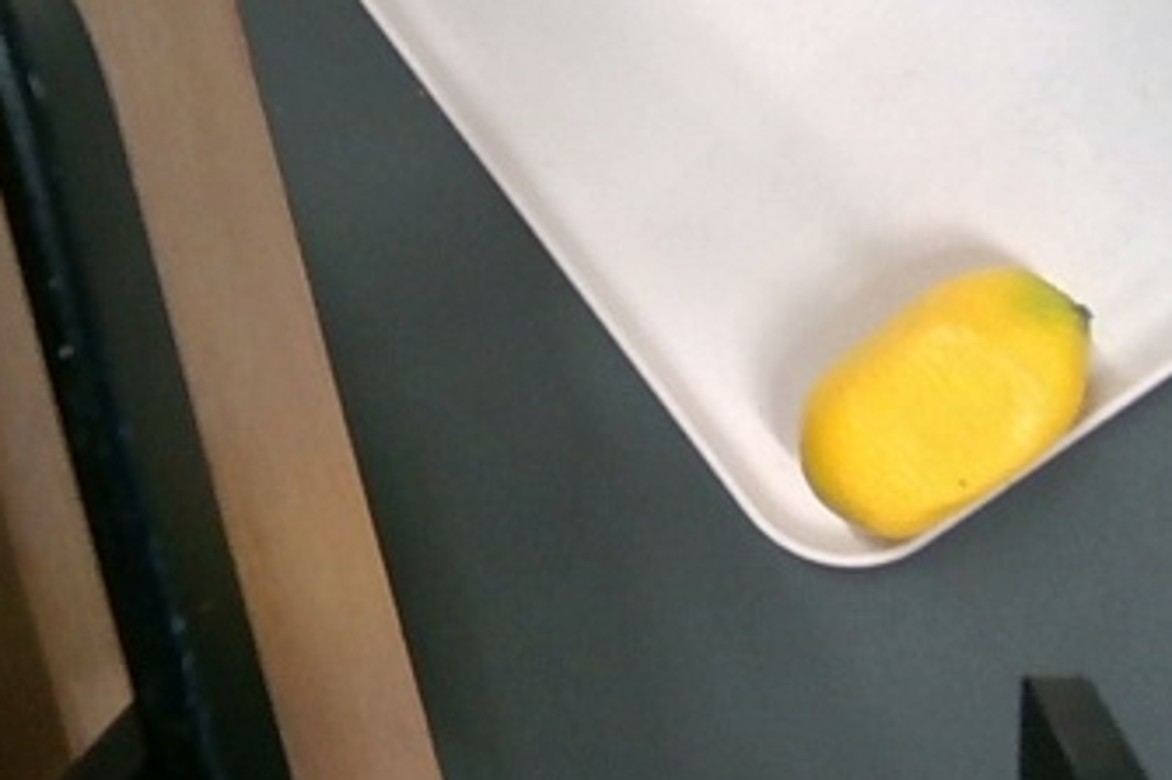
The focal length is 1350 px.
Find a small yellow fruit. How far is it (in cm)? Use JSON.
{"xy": [946, 403], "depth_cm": 32.8}
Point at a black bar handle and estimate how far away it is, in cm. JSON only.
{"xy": [120, 449], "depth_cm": 11.7}
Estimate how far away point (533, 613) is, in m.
0.407
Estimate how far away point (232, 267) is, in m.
0.212
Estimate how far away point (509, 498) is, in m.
0.405
